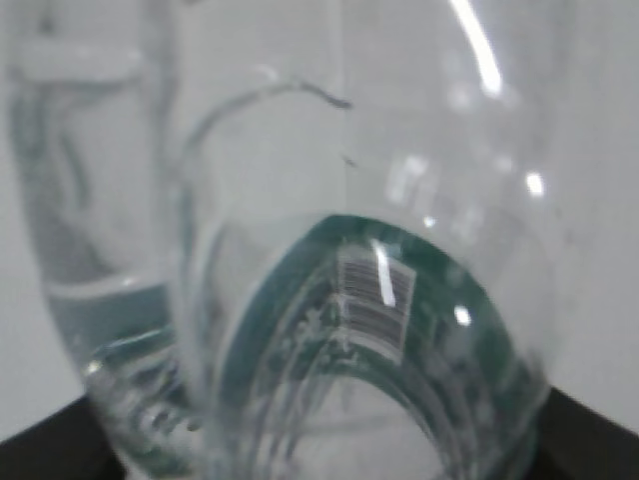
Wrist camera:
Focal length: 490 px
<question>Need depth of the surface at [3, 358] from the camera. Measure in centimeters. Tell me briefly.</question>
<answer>The estimated depth of the surface at [3, 358] from the camera is 27 cm.</answer>
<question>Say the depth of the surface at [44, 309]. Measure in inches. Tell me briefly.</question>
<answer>The distance between the lens and the surface at [44, 309] is 12 in.</answer>
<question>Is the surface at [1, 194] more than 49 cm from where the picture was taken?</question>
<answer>no</answer>
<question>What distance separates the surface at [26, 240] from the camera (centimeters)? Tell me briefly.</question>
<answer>The surface at [26, 240] is at a depth of 28 cm.</answer>
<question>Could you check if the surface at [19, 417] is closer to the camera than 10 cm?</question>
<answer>no</answer>
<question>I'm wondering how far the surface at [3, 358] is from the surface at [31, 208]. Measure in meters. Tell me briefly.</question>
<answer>The real-world distance between the surface at [31, 208] and the surface at [3, 358] is approximately 0.08 m.</answer>
